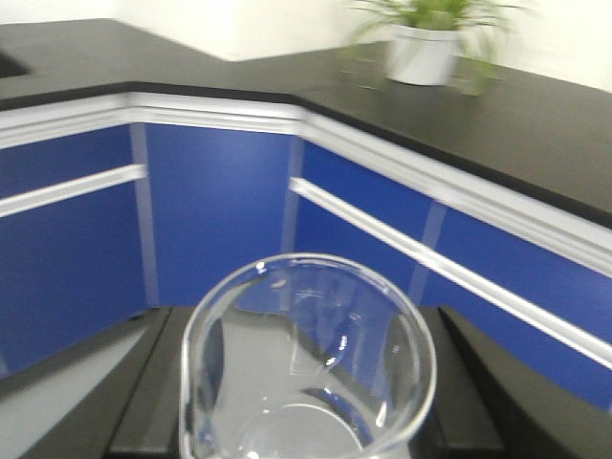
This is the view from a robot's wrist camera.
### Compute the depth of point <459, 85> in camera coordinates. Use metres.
1.203 m

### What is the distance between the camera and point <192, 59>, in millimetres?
1231 mm

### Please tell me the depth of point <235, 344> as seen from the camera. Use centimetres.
11.3 cm

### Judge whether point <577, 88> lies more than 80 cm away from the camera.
yes

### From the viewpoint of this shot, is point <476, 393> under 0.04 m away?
no

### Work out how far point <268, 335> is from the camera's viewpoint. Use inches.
4.7 in

